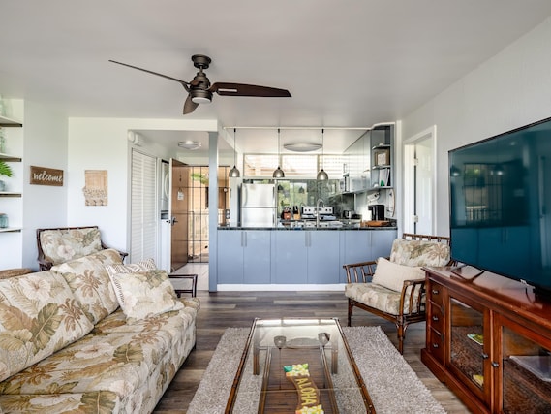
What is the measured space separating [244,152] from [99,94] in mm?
3943

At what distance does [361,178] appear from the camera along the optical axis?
530cm

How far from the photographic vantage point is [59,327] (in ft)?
5.99

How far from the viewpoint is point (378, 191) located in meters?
5.22

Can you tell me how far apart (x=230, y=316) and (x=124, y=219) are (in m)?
2.14

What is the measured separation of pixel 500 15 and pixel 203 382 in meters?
3.15

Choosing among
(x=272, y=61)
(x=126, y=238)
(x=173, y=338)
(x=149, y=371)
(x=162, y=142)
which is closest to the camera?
(x=149, y=371)

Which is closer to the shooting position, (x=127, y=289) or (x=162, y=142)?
(x=127, y=289)

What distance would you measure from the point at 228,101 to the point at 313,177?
12.4ft

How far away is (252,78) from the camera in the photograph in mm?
2975

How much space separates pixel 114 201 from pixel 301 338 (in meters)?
3.42

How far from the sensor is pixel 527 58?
211 centimetres

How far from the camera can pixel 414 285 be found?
259cm

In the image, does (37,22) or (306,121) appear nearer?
(37,22)

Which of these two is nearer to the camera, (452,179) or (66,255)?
(452,179)

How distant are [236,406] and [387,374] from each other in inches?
51.8

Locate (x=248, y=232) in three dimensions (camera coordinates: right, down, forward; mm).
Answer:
(-390, 368, 4506)

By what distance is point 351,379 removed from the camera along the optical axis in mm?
1664

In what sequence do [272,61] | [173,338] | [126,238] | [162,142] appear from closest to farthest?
[173,338] → [272,61] → [126,238] → [162,142]

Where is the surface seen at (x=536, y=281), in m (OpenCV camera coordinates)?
(1.37, 0.39, 1.55)

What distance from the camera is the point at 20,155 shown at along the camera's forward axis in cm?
363

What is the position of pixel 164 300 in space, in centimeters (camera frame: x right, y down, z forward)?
(-85, 71, 239)

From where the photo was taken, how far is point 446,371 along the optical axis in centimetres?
208
